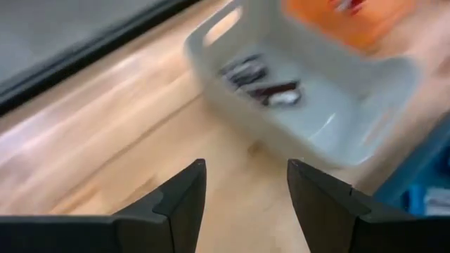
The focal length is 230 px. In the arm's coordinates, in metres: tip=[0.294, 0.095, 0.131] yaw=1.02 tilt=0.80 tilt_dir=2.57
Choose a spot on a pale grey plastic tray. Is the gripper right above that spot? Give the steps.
Pale grey plastic tray: pixel (328, 132)
Spot straight below the gripper: (234, 206)
Error right in the picture ≈ 0.111 m
Error up in the picture ≈ 0.081 m
Picture right, in the arm's axes = (cos(yaw), sin(yaw)) = (cos(1.02), sin(1.02)) = (0.523, 0.852)
Picture up, in the arm's axes = (-sin(yaw), cos(yaw)) = (-0.852, 0.523)
Move = error right × picture right + error up × picture up = 0.111 × (0.523, 0.852) + 0.081 × (-0.852, 0.523) = (-0.011, 0.137) m
Target = tip + move = (0.294, 0.095) + (-0.011, 0.137) = (0.283, 0.232) m
Length of the move = √((-0.011)² + 0.137²) = 0.137 m
Lined up (within 0.02 m)? 0.137 ≥ 0.02, so no
